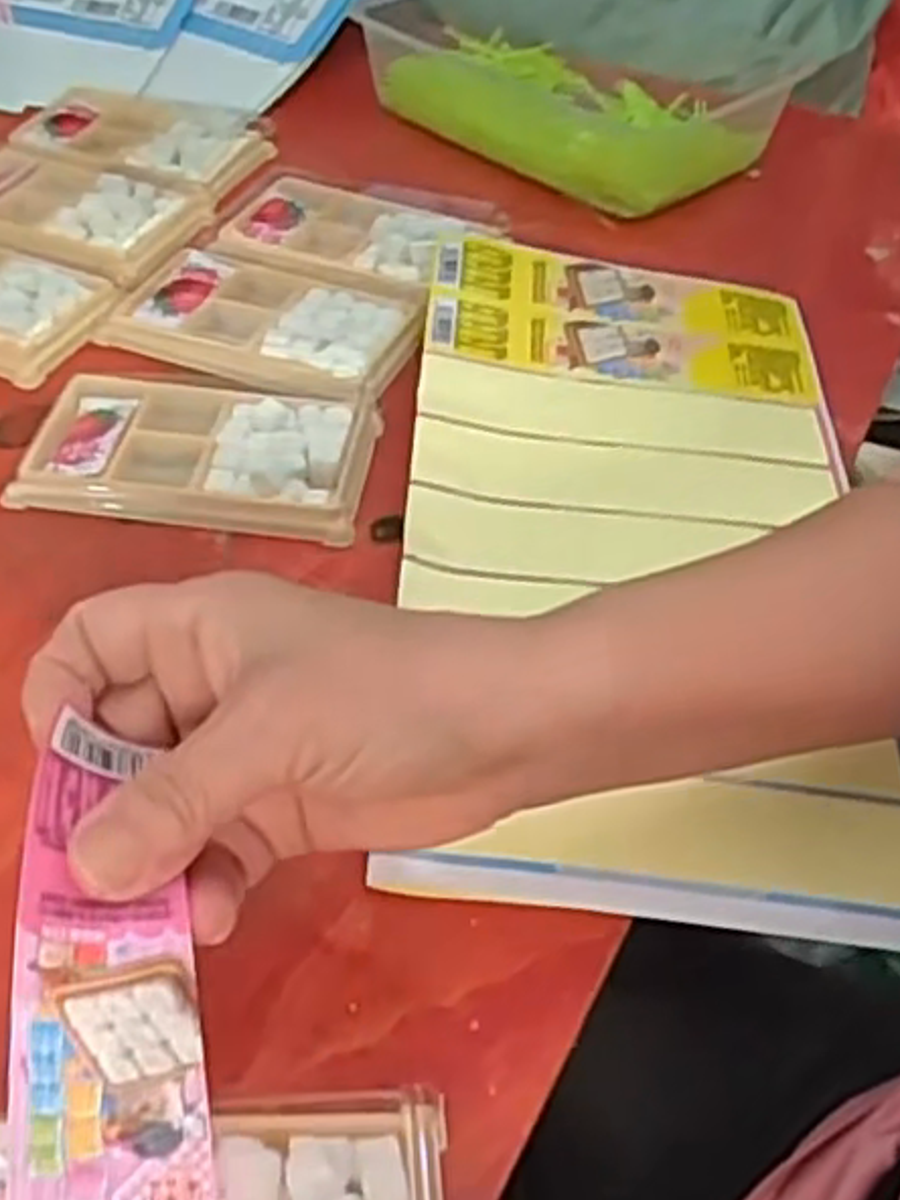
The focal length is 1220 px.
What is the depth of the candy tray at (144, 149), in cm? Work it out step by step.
Edges: (41, 108), (257, 171)
Physical size ≈ 12.6 cm
Size in the image = √((257 − 41)² + (171 − 108)²) = 225 px
Distance = focal length × physical size ÷ size in the image = 1220 × 12.6 ÷ 225 = 68.3 cm
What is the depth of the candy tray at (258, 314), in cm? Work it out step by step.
Edges: (120, 303), (402, 370)
Physical size ≈ 13.3 cm
Size in the image = √((402 − 120)² + (370 − 303)²) = 290 px
Distance = focal length × physical size ÷ size in the image = 1220 × 13.3 ÷ 290 = 56.0 cm
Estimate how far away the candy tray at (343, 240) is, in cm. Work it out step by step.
Edges: (246, 197), (503, 236)
Physical size ≈ 13.0 cm
Size in the image = √((503 − 246)² + (236 − 197)²) = 260 px
Distance = focal length × physical size ÷ size in the image = 1220 × 13.0 ÷ 260 = 61.0 cm
